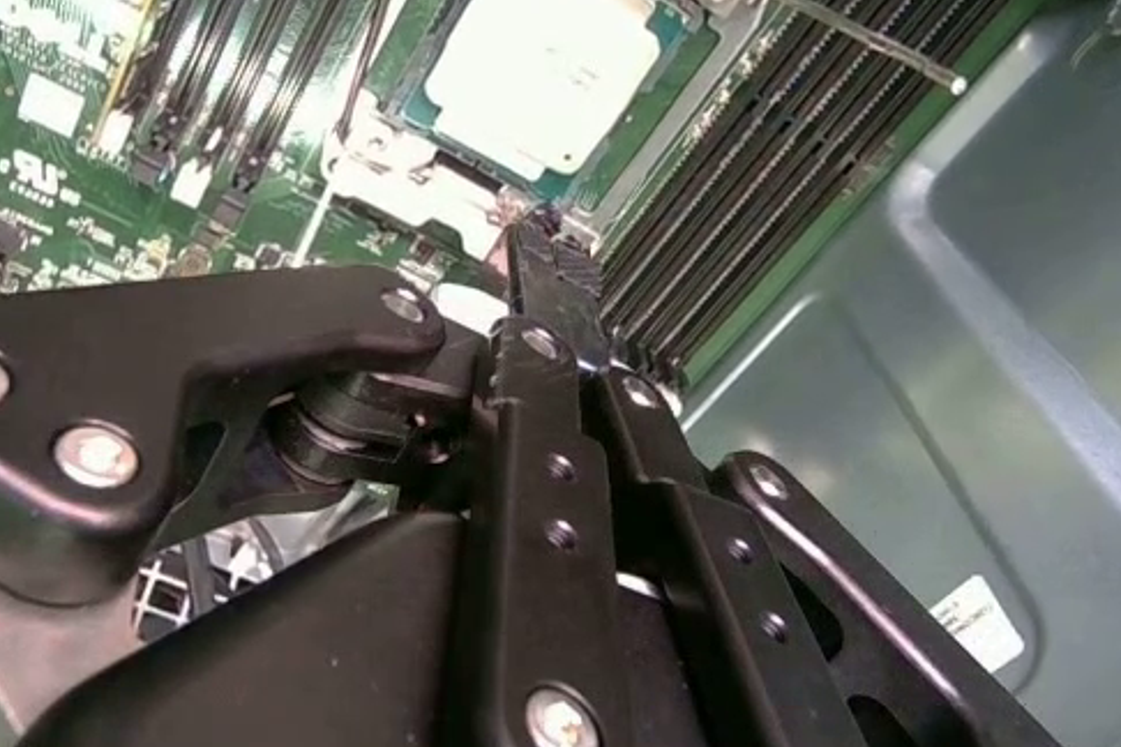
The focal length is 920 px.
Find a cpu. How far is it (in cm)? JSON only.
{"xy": [561, 58], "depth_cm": 20.2}
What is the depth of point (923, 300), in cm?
20.1
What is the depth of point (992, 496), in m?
0.164
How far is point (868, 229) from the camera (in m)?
0.227
